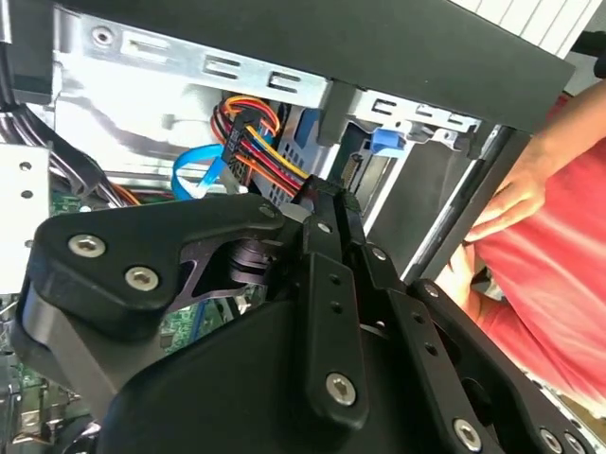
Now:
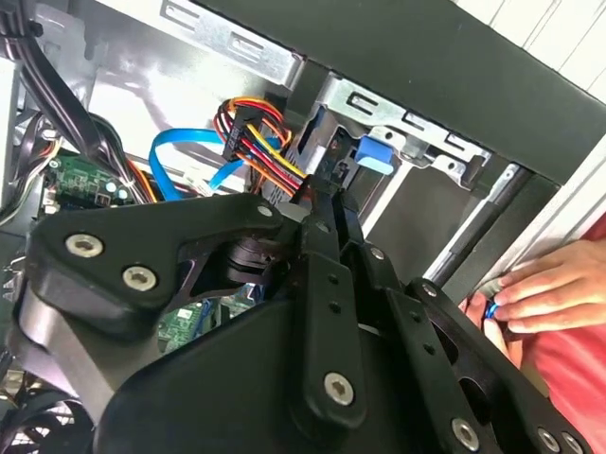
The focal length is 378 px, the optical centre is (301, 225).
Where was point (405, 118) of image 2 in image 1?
[418, 110]
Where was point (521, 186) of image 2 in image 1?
[505, 142]
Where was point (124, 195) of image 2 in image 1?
hidden
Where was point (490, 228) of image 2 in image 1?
[482, 181]
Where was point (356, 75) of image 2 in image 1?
[379, 86]
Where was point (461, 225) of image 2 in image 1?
[458, 183]
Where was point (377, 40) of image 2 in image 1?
[398, 51]
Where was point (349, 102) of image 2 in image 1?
[374, 109]
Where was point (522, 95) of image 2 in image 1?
[508, 70]
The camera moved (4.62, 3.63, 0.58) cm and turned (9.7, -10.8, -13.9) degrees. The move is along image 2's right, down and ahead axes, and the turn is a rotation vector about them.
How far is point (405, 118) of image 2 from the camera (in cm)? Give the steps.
Match in image 1: (418, 110)
Lens distortion: small
Without the rotation = (418, 110) rotated by (-9.7, 10.8, 13.9) degrees = (515, 211)
Shift in x = 515 - 405 = 110 px
Pixels from centre = 515 - 301 = 214 px
Depth = (focal length * move right - pixels from centre * move ahead) / shift = (378 * 4.62 - 214 * 0.58) / 110 = (1746.36 - 124.12) / 110 = 1622.24 / 110 = 14.7 cm
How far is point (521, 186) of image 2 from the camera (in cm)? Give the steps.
Match in image 1: (505, 142)
Lens distortion: small
Without the rotation = (505, 142) rotated by (-9.7, 10.8, 13.9) degrees = (613, 267)
Shift in x = 613 - 521 = 92 px
Pixels from centre = 613 - 301 = 312 px
Depth = (focal length * move right - pixels from centre * move ahead) / shift = (378 * 4.62 - 312 * 0.58) / 92 = (1746.36 - 180.96) / 92 = 1565.4 / 92 = 17.0 cm
